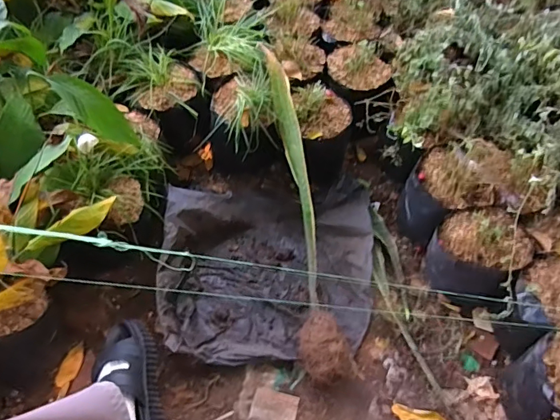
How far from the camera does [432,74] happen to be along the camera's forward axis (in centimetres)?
91.5

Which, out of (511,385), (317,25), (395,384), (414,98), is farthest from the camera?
(317,25)

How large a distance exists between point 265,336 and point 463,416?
0.37 m

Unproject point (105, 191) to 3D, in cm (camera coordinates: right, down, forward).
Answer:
(-32.0, -3.4, 82.4)

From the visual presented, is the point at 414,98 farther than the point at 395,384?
Yes

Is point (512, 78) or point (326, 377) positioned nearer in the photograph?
point (326, 377)

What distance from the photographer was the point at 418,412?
77.9 cm

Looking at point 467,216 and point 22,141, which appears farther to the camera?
point 467,216

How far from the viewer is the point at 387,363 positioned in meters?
0.84

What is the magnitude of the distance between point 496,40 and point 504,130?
0.602 ft

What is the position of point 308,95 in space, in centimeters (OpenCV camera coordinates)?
(5.7, -23.1, 92.3)

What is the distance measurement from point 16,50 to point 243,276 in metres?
0.59

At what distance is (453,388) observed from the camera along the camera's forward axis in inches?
32.03

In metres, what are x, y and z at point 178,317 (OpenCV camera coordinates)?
(-0.188, 0.199, 0.832)

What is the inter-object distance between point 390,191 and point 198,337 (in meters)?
0.52

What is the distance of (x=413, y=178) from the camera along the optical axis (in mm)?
910

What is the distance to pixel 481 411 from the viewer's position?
0.78 m

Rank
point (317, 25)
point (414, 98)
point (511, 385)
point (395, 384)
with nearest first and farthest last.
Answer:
1. point (511, 385)
2. point (395, 384)
3. point (414, 98)
4. point (317, 25)

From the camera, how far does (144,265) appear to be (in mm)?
961

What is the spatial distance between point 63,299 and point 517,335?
2.649 ft

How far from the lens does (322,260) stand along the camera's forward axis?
0.96m

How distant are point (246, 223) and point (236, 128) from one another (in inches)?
8.30

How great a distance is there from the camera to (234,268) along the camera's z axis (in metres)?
0.93
